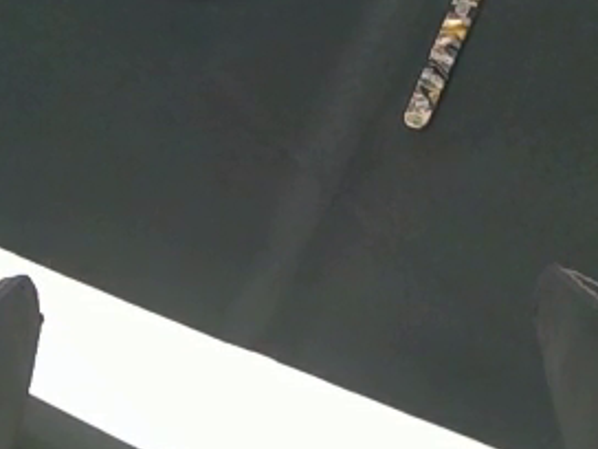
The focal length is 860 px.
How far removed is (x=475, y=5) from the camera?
15.03 inches

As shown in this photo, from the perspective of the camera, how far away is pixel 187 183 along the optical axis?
42.0 cm

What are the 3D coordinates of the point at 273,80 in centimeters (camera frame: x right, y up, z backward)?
(-1.2, 6.9, -41.1)

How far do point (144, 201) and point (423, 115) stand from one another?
0.144 m

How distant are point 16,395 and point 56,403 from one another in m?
0.310

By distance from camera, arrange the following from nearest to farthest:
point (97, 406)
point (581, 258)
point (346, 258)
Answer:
1. point (581, 258)
2. point (346, 258)
3. point (97, 406)

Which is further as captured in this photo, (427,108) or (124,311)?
(124,311)

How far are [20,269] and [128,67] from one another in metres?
0.120

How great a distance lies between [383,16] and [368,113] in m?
0.046

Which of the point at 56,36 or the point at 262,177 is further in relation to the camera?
the point at 56,36

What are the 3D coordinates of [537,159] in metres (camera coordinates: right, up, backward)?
(0.103, 0.028, -0.369)

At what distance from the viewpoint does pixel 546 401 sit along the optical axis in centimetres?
35.7

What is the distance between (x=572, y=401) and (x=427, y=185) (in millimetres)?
253

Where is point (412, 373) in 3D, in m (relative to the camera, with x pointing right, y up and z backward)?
(0.049, -0.064, -0.376)

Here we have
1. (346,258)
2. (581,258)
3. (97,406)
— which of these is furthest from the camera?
(97,406)

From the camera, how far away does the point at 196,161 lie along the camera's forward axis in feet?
1.376

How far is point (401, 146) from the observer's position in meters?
0.388

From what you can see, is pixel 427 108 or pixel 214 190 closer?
pixel 427 108

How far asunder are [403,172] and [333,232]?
4.2 cm

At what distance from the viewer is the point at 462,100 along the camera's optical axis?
382 millimetres

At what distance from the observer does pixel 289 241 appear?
40.0 centimetres

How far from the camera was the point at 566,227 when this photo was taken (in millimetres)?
362

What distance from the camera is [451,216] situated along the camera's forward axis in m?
0.378
